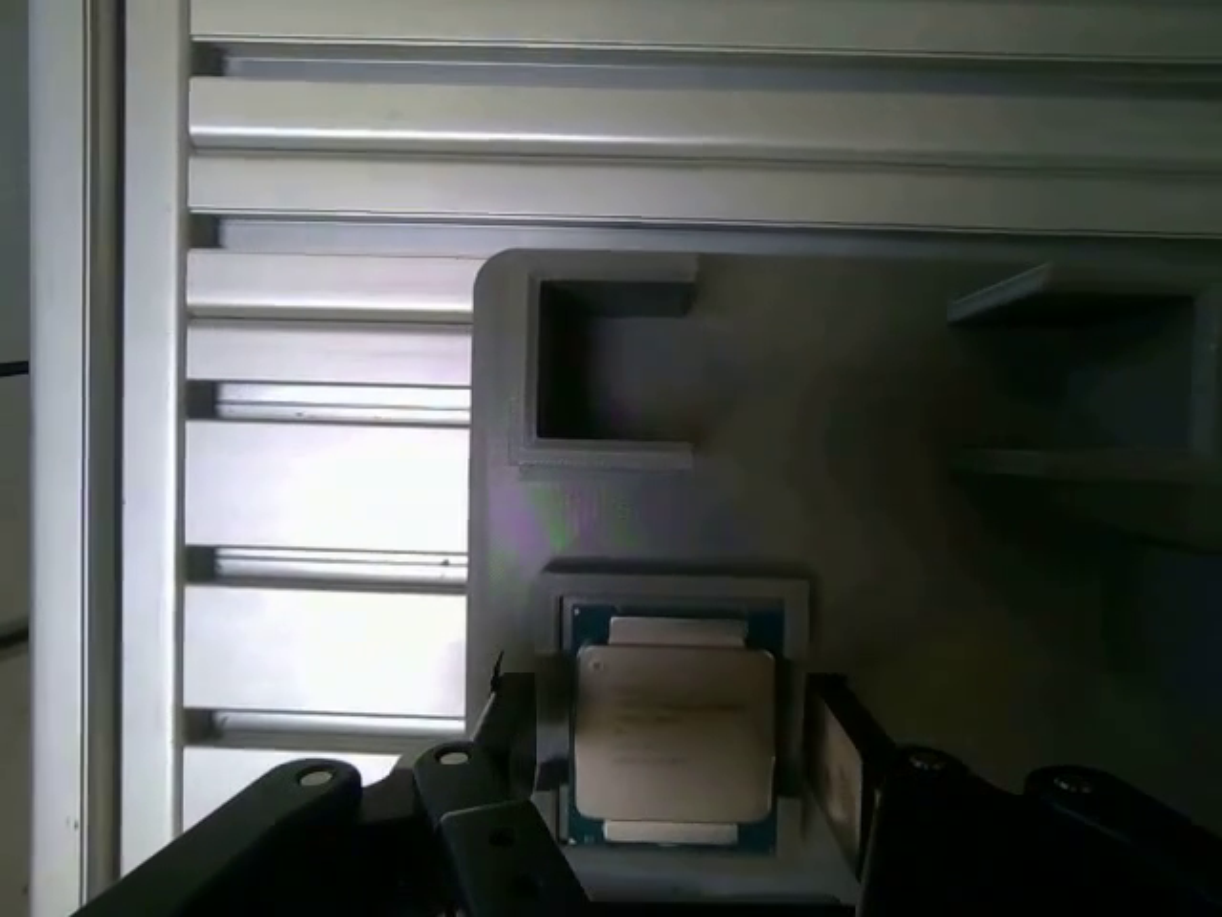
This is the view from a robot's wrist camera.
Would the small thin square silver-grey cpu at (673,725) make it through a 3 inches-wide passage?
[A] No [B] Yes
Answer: B
